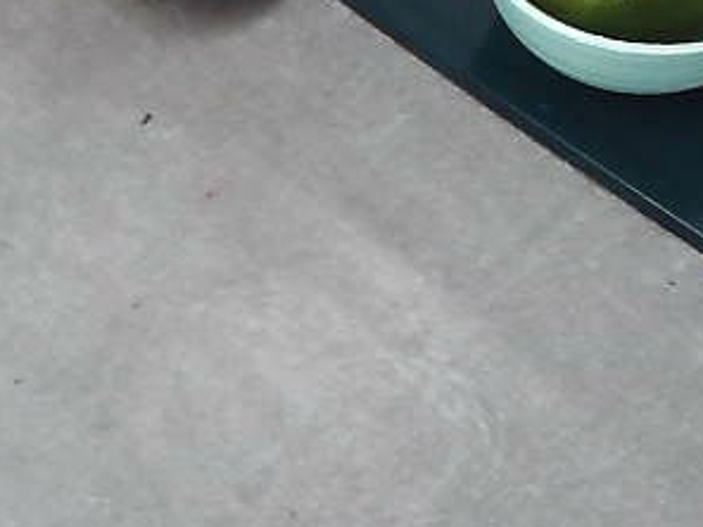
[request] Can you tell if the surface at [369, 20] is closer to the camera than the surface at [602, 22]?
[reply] no
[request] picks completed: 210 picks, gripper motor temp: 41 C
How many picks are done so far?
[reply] 210 picks have been completed so far.
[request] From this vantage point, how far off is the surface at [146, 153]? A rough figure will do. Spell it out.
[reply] four hundred two millimetres
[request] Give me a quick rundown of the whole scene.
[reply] Most of the view is a mottled grey surface with a few small dark specks on it. At the upper right, a pale bowl with something green in it sits on a dark, flat, straight-edged area. A blurry dark object is just cut off by the top edge towards the left.
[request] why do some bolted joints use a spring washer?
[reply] A spring washer keeps some tension on the joint to help stop the fastener from working loose under vibration.
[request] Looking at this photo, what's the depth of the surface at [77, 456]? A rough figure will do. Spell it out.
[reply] three hundred fifty-four millimetres
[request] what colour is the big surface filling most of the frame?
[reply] Mottled grey
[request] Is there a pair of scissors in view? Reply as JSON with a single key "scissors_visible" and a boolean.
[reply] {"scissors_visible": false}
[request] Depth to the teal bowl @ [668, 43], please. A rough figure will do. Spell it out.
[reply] three hundred fifty-nine millimetres
